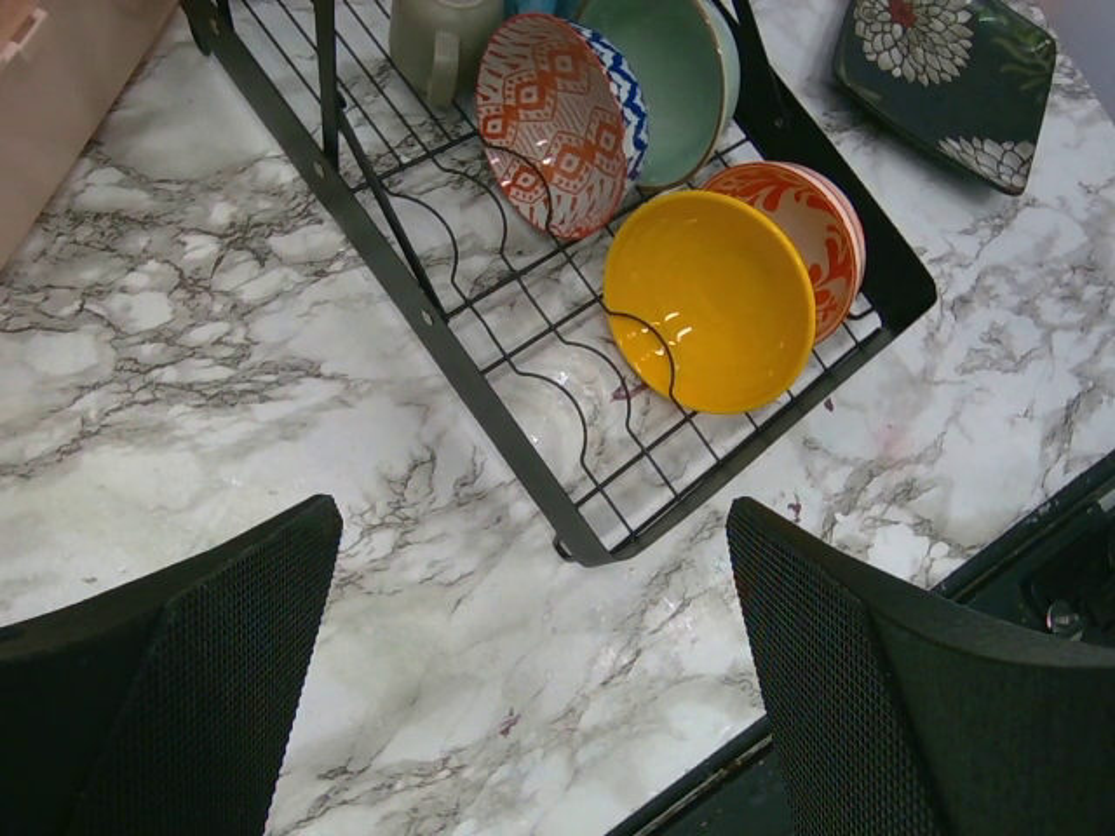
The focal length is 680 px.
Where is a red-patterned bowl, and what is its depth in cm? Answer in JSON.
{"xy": [807, 213], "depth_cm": 35.7}
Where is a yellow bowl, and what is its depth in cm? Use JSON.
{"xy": [702, 269], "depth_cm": 37.2}
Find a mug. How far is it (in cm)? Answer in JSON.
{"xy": [439, 35], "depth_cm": 36.8}
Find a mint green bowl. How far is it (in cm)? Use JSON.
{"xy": [675, 51], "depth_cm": 37.7}
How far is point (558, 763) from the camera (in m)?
0.361
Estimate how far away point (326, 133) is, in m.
0.312
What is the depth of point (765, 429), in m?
0.404
